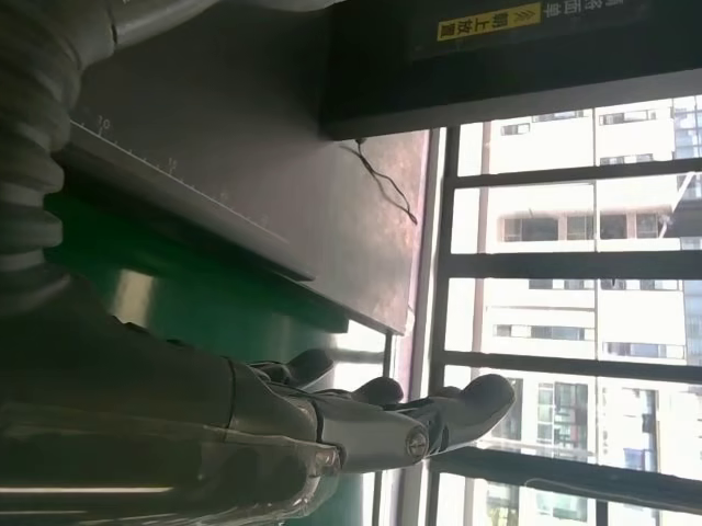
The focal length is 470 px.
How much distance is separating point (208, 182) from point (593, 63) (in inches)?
10.61

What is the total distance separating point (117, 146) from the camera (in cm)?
23.7

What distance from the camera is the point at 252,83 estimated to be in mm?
325

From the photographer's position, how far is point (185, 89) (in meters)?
0.272

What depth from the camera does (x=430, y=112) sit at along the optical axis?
370 millimetres

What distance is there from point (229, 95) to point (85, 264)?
0.446 ft

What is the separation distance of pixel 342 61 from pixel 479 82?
0.125 metres

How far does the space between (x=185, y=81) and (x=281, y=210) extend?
0.114 metres

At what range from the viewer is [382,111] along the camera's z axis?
15.14 inches

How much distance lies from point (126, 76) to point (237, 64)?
8.7 centimetres

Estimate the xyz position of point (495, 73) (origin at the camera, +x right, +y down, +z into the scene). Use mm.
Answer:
(108, -142, 347)

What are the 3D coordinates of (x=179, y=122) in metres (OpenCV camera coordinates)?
(-0.095, -0.078, 0.269)

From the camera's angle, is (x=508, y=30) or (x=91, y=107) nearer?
(x=91, y=107)

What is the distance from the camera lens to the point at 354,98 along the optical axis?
1.304 ft

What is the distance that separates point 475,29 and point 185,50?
0.220m

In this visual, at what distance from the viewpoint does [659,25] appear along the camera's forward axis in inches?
11.75

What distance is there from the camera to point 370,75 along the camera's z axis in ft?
1.300

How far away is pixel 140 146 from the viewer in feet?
0.810

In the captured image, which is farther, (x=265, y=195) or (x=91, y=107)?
(x=265, y=195)

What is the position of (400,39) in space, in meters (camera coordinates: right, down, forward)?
(0.042, -0.186, 0.392)
